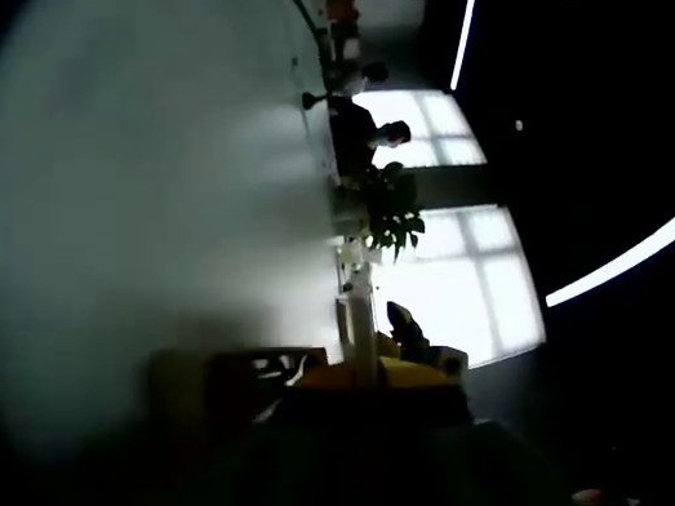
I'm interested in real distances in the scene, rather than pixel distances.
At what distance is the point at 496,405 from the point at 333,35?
4.302 metres

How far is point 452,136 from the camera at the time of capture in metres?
3.219

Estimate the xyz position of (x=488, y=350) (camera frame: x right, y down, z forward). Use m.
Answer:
(1.520, 1.034, 2.345)

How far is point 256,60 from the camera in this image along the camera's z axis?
28.4 cm

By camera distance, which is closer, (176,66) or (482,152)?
(176,66)

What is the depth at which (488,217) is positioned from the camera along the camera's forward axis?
2.785 m

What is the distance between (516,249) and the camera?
262.3 centimetres

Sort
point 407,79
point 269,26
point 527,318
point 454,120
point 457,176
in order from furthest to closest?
point 407,79, point 454,120, point 457,176, point 527,318, point 269,26

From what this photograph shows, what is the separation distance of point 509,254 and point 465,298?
775mm

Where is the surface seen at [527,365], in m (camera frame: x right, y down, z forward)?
(2.008, 1.280, 2.222)

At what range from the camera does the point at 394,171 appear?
39.09 inches

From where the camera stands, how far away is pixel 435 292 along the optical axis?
259.9 centimetres

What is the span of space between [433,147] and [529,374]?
3.043 meters

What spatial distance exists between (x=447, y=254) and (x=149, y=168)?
2.880 metres

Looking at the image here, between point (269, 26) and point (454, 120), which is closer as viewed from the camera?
point (269, 26)

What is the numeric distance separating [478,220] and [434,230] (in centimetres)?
57.2

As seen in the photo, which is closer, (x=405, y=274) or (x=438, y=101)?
(x=405, y=274)

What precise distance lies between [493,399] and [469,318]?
3.149 feet

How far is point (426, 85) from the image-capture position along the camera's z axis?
3707 millimetres

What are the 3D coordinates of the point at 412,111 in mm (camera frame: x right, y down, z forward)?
(1046, -2064, 3451)

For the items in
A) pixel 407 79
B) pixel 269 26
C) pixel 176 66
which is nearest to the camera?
pixel 176 66

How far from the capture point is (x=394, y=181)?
0.974 m

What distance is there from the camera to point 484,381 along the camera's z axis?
224.4cm
